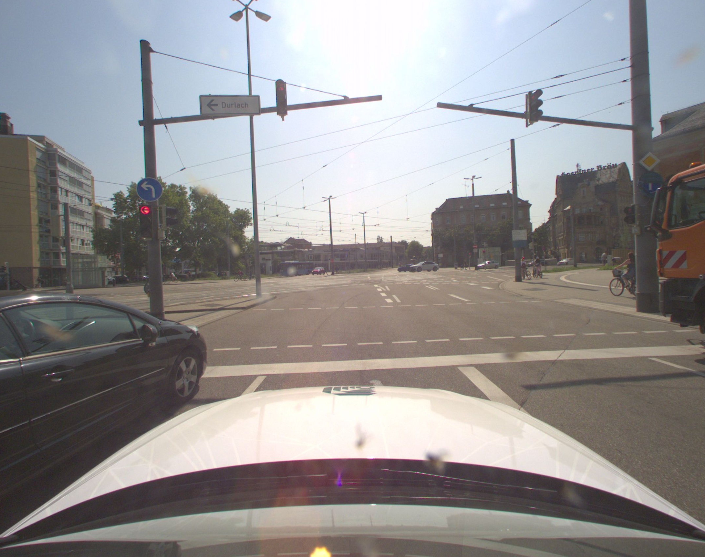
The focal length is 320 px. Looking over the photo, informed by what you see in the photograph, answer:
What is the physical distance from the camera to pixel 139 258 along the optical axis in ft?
172

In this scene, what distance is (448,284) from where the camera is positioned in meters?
22.9

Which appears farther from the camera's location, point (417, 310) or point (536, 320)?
point (417, 310)

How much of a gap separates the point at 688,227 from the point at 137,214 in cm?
6970

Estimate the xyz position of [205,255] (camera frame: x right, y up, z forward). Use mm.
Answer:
(-30511, 4740, 65003)

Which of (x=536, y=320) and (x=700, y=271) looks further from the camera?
(x=536, y=320)

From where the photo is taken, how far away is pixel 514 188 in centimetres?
2345

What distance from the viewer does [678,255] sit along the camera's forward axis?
5.27 m

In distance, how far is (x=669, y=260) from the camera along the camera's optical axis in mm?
5438

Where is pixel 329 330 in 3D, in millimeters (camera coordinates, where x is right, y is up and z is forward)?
(-580, -1246, 7842)

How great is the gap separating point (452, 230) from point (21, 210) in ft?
267

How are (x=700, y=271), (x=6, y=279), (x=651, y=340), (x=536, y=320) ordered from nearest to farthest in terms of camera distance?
1. (x=700, y=271)
2. (x=651, y=340)
3. (x=536, y=320)
4. (x=6, y=279)

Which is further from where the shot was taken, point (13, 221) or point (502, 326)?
point (13, 221)

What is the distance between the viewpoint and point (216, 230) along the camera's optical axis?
6799 cm

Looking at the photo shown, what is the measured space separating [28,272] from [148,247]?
1642 cm

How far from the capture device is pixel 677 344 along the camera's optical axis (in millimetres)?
5987

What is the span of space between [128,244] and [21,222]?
13.7 meters

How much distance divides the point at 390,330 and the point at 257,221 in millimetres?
10161

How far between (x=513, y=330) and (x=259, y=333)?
5.86m

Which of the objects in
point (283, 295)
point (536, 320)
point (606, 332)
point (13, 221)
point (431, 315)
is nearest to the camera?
point (606, 332)

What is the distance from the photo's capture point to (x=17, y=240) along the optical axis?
4620cm

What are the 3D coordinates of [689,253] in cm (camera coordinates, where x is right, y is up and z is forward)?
(524, 39, 508)

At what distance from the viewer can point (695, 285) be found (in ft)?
16.4
